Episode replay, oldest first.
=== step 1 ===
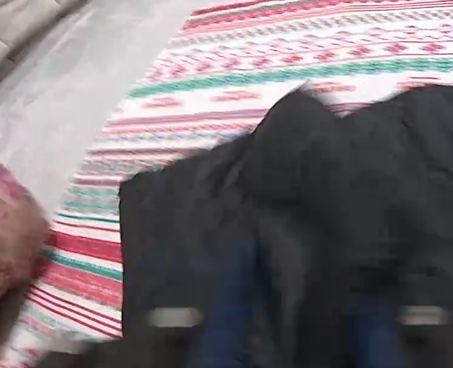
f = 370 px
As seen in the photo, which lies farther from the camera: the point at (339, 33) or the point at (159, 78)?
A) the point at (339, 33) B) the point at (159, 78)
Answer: B) the point at (159, 78)
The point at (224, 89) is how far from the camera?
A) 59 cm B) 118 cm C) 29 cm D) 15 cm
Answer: C) 29 cm
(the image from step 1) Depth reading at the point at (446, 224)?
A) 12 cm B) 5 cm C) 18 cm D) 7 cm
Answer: A) 12 cm
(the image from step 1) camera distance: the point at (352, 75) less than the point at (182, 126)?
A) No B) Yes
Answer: B) Yes
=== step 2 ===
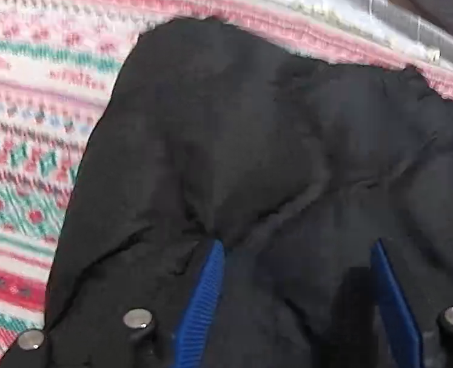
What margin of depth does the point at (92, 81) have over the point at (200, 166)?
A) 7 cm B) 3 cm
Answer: A) 7 cm
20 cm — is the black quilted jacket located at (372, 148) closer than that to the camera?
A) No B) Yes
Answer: B) Yes
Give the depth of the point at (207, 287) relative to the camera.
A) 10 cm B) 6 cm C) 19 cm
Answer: A) 10 cm
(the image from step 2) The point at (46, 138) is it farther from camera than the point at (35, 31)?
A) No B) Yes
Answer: A) No
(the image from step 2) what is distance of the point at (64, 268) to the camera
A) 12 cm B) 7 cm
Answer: A) 12 cm
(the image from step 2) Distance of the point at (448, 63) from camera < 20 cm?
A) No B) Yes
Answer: A) No
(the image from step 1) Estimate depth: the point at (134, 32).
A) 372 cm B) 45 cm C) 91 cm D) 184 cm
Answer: B) 45 cm
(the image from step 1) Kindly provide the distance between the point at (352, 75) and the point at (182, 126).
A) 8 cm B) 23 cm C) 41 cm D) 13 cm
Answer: D) 13 cm
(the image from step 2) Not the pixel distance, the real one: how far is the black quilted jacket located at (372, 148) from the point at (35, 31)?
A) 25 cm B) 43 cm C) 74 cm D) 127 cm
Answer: A) 25 cm
